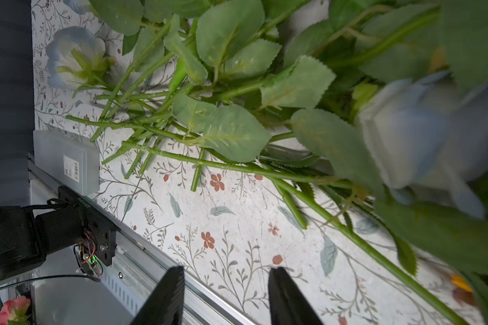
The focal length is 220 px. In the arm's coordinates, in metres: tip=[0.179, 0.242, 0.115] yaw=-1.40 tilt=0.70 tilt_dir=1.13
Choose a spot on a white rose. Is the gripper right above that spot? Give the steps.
White rose: at (428, 130)
Going straight down, the gripper lands at: (303, 209)
Error right in the picture ~ 0.065 m
Error up in the picture ~ 0.060 m
Picture right, in the arm's axes = (cos(yaw), sin(yaw)) = (cos(-1.40), sin(-1.40)) = (0.170, -0.985)
Picture up, in the arm's axes = (-sin(yaw), cos(yaw)) = (0.985, 0.170)
Move = error right * picture right + error up * picture up = 0.065 * (0.170, -0.985) + 0.060 * (0.985, 0.170) = (0.070, -0.054) m
New position = tip + move = (0.179, 0.242) + (0.070, -0.054) = (0.249, 0.188) m
Length of the move = sqrt(0.070**2 + (-0.054)**2) = 0.088 m
Lined up (within 0.02 m)? 0.088 >= 0.02, so no
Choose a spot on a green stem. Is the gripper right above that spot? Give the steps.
Green stem: at (404, 277)
Going straight down, the gripper lands at: (303, 209)
Error right in the picture ~ 0.066 m
Error up in the picture ~ -0.024 m
Picture right, in the arm's axes = (cos(yaw), sin(yaw)) = (cos(-1.40), sin(-1.40)) = (0.170, -0.985)
Picture up, in the arm's axes = (-sin(yaw), cos(yaw)) = (0.985, 0.170)
Move = error right * picture right + error up * picture up = 0.066 * (0.170, -0.985) + (-0.024) * (0.985, 0.170) = (-0.012, -0.069) m
New position = tip + move = (0.179, 0.242) + (-0.012, -0.069) = (0.167, 0.173) m
Length of the move = sqrt((-0.012)**2 + (-0.069)**2) = 0.070 m
Lined up (within 0.02 m)? 0.070 >= 0.02, so no
